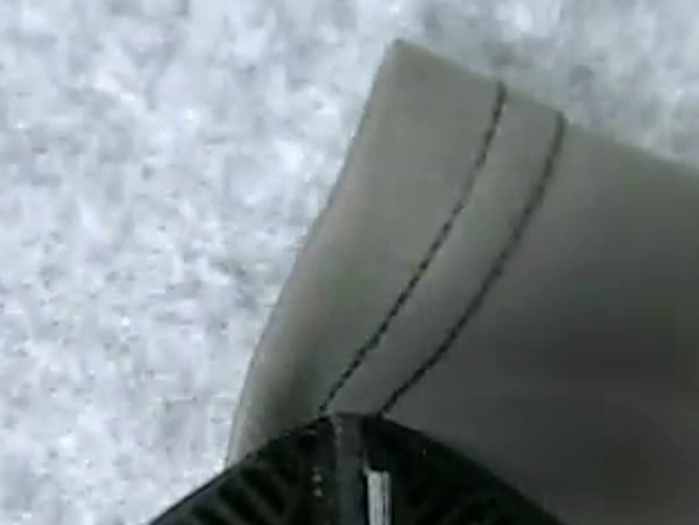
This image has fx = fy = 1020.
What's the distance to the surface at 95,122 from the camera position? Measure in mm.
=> In camera coordinates, the surface at 95,122 has a depth of 110 millimetres.
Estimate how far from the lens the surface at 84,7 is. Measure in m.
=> Seen from the camera, the surface at 84,7 lies at a depth of 0.106 metres.
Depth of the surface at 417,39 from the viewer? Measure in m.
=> The distance from the camera to the surface at 417,39 is 0.106 metres.
